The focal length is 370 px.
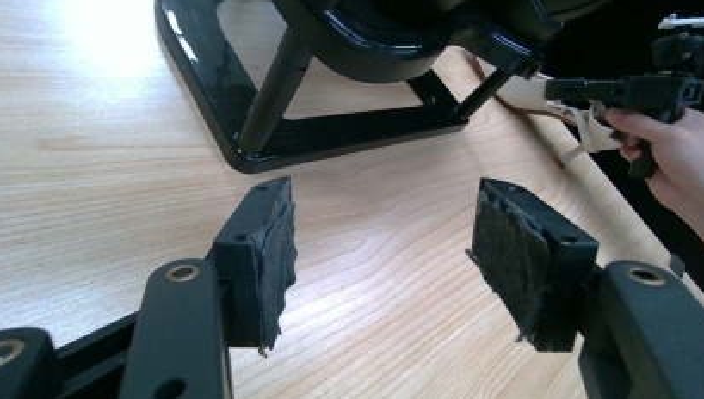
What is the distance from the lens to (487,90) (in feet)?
1.168

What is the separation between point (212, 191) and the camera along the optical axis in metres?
0.201

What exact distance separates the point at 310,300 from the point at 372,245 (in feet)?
0.199

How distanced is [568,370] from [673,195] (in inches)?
10.08

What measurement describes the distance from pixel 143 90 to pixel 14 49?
0.058m

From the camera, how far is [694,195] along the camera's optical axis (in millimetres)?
381

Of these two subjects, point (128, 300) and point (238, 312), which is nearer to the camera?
point (238, 312)

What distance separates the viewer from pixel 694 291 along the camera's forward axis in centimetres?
48.7

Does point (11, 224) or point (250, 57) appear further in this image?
point (250, 57)

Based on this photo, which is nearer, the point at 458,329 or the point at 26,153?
the point at 26,153

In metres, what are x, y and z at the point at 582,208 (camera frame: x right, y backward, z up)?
(0.274, -0.445, -0.011)

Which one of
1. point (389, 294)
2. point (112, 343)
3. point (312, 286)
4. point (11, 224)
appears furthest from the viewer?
point (389, 294)

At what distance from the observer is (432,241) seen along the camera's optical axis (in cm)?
27.3

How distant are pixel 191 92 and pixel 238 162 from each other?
0.059m

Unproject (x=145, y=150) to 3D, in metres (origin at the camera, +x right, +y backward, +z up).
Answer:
(-0.108, -0.193, 0.026)

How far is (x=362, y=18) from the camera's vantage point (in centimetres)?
16.2

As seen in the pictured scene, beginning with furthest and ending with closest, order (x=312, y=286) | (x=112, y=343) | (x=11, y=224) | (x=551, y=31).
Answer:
1. (x=551, y=31)
2. (x=312, y=286)
3. (x=11, y=224)
4. (x=112, y=343)

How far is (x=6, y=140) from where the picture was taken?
161mm

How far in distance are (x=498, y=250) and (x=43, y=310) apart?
0.526 feet

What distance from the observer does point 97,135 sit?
184mm

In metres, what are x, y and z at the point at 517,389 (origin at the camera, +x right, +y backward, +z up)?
(0.105, -0.238, -0.122)

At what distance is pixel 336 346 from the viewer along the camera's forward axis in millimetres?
190

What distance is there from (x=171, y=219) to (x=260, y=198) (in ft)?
0.369
